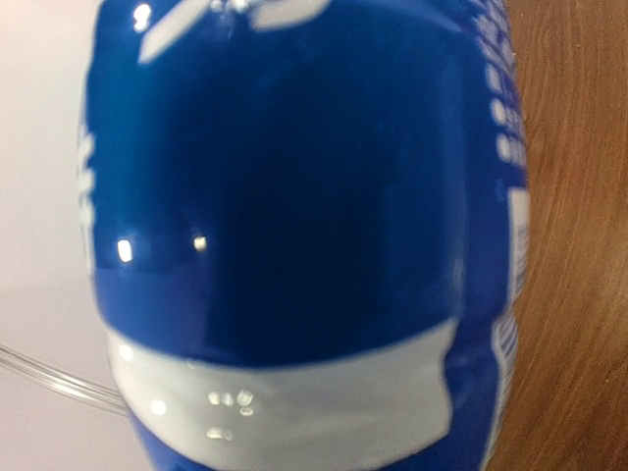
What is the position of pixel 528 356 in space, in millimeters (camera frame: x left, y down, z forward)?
(-220, 118, 293)

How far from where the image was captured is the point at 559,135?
33.0 centimetres

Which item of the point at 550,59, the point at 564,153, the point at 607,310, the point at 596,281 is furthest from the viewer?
the point at 550,59

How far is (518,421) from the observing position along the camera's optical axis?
27.0cm

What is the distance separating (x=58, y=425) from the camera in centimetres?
35.2

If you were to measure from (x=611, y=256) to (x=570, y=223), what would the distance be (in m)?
0.066

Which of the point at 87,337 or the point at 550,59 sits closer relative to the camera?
the point at 550,59

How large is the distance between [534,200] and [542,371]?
204mm

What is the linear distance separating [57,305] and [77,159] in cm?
25.1

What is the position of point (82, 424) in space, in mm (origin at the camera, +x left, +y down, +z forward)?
(393, 293, 389)

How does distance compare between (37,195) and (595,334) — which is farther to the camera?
(37,195)

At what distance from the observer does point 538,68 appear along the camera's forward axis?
38.2 cm

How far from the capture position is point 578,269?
0.887ft

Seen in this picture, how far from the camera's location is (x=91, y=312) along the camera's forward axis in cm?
46.2

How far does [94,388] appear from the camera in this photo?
0.467 m

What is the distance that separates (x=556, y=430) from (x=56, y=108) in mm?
799

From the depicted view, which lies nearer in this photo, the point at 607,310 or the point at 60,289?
the point at 607,310

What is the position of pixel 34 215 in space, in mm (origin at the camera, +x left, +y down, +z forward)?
(483, -51, 408)

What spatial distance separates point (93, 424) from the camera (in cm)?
40.4

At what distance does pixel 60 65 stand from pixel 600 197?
79.4 centimetres

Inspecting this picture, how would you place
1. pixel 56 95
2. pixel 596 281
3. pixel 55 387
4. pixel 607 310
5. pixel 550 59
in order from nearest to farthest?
pixel 607 310 < pixel 596 281 < pixel 550 59 < pixel 56 95 < pixel 55 387

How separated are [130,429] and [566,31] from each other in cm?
95.6

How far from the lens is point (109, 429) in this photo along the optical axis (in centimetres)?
41.6
